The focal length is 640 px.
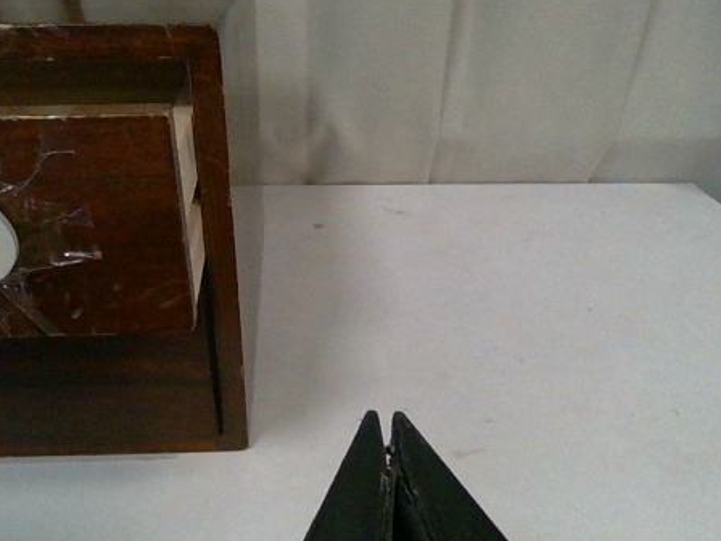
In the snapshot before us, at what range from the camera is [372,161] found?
2.095 feet

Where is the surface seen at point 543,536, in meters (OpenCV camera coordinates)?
(0.085, 0.125, 0.304)

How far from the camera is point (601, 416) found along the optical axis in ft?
1.242

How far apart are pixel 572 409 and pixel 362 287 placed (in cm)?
17.7

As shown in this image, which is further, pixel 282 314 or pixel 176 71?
pixel 282 314

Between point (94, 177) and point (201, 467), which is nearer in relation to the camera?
point (94, 177)

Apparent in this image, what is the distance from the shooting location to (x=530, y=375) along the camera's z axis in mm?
407

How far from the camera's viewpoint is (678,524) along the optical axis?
1.031 feet

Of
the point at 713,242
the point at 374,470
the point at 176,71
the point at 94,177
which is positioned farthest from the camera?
the point at 713,242

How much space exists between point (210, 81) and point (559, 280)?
35.9cm

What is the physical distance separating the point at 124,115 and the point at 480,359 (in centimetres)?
29.6

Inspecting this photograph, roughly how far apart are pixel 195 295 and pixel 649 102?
21.01 inches

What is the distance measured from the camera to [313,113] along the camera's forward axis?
1.975 feet

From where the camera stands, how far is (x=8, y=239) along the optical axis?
7.60 inches

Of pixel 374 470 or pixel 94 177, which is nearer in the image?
pixel 374 470

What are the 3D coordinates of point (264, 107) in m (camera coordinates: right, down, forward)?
(-0.090, -0.153, 0.597)

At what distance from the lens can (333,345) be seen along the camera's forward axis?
16.73 inches

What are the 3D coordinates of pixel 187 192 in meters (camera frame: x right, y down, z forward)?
(-0.059, -0.027, 0.216)

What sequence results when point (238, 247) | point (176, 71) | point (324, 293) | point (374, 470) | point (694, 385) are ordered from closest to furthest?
point (374, 470) → point (176, 71) → point (238, 247) → point (694, 385) → point (324, 293)

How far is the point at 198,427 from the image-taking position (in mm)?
318

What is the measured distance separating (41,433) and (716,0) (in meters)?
0.610

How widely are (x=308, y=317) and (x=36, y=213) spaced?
0.271 m

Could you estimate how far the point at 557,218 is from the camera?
60.6 cm
